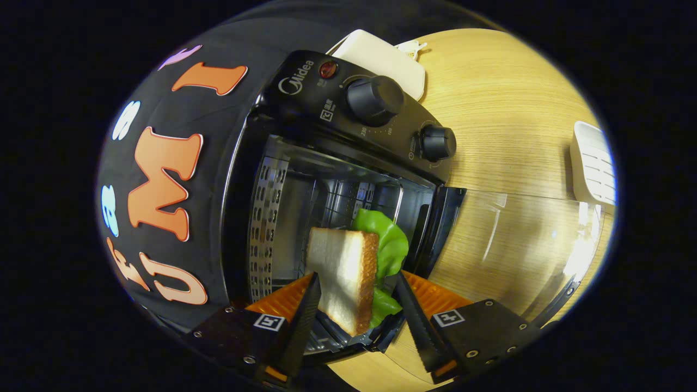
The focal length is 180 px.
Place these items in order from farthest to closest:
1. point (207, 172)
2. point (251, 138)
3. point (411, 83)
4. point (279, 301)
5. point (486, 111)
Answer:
point (207, 172) → point (411, 83) → point (486, 111) → point (279, 301) → point (251, 138)

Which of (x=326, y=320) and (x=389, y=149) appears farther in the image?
(x=326, y=320)

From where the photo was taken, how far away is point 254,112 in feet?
0.200

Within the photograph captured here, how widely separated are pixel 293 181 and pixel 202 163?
0.343m

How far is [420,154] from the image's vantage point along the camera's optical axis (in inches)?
4.78

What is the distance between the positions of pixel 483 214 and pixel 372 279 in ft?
0.421

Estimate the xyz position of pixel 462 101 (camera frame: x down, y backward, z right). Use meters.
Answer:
(-0.156, -0.167, 0.146)

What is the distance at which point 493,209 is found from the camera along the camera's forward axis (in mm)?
135

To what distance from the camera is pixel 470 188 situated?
16.0 cm

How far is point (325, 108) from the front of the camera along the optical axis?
0.075 meters

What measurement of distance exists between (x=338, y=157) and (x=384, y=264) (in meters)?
0.092

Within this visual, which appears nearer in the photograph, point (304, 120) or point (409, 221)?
point (304, 120)

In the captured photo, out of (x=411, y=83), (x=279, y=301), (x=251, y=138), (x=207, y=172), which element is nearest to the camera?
(x=251, y=138)

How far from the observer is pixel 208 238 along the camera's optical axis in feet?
1.346

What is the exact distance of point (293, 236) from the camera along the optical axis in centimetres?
30.1

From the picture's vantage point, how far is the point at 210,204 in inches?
15.83

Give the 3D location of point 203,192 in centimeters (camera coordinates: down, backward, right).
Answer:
(-3.6, -38.4, -43.5)

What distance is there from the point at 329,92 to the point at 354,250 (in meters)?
0.114

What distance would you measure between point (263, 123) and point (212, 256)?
60.2cm

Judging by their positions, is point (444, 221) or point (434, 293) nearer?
point (434, 293)

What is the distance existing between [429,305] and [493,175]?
0.496 feet

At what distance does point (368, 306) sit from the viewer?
0.373ft

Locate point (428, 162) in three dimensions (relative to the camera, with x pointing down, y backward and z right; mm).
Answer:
(-37, -129, 60)
